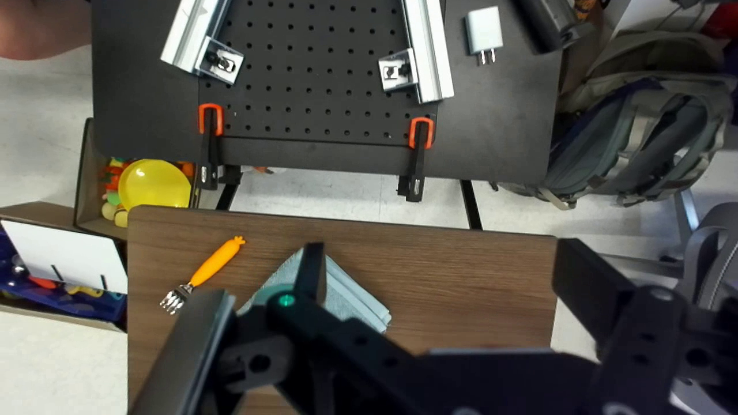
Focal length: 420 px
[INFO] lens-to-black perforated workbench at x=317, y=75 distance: 556 millimetres
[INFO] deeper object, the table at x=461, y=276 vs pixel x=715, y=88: Pixel x=715, y=88
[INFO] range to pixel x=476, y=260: 620 millimetres
